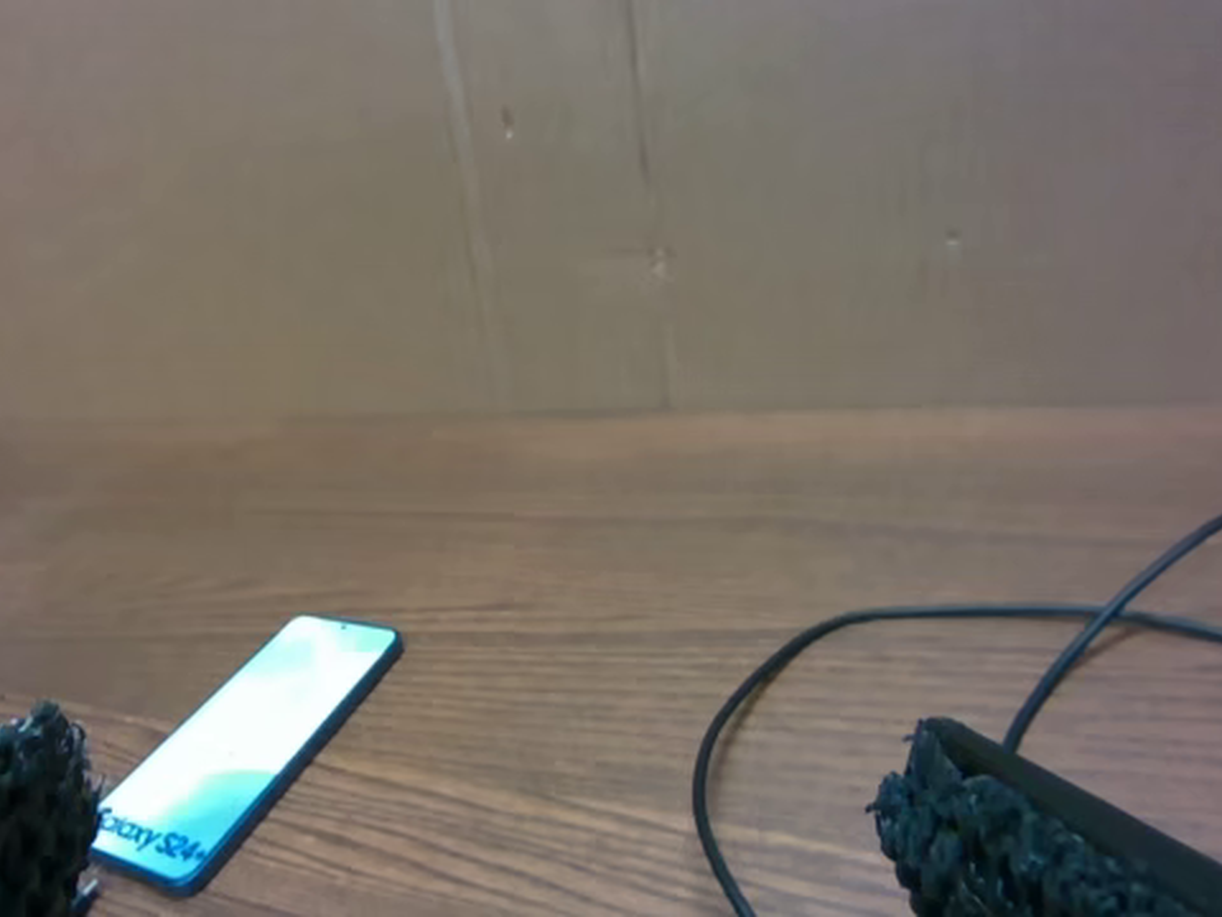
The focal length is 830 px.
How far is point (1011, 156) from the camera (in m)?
0.492
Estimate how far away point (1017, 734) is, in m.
0.308
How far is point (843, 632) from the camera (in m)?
0.380
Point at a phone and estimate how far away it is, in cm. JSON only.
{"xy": [189, 803], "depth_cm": 34.8}
